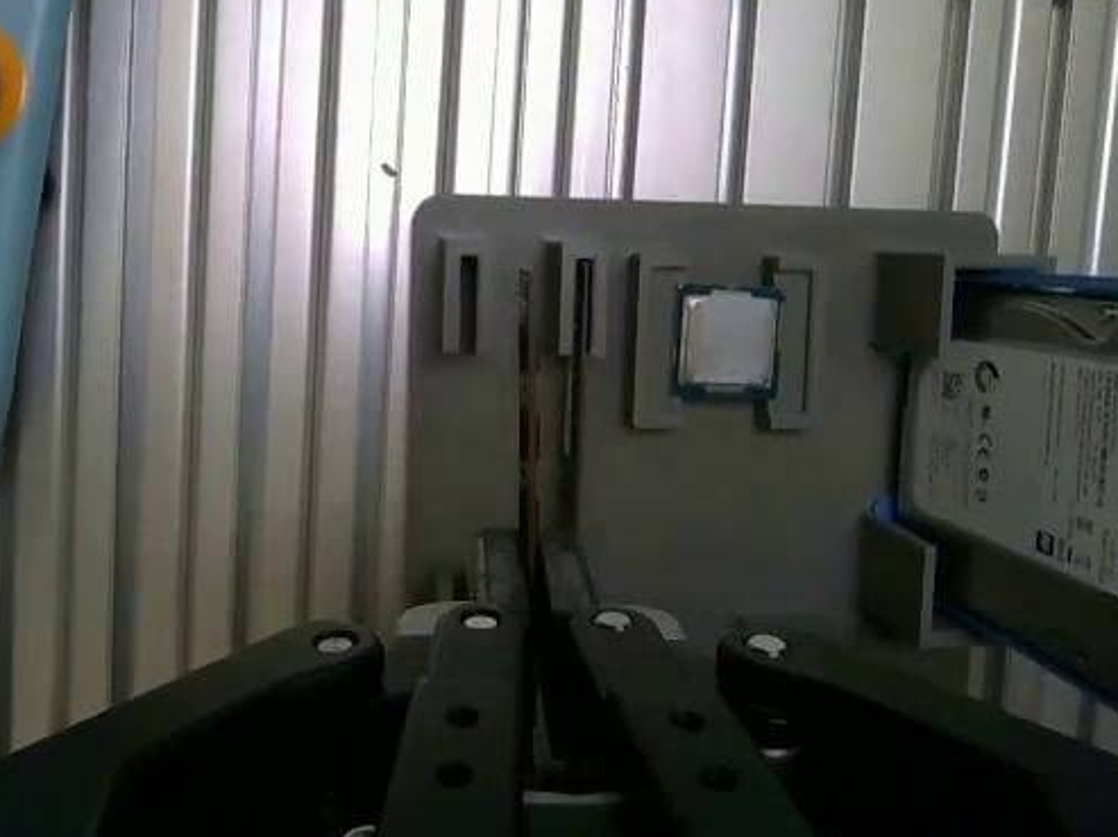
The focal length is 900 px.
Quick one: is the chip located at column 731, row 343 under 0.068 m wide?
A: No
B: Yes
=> B
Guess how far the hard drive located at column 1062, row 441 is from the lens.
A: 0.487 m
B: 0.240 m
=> B
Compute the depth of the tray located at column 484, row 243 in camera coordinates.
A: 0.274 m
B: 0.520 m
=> A
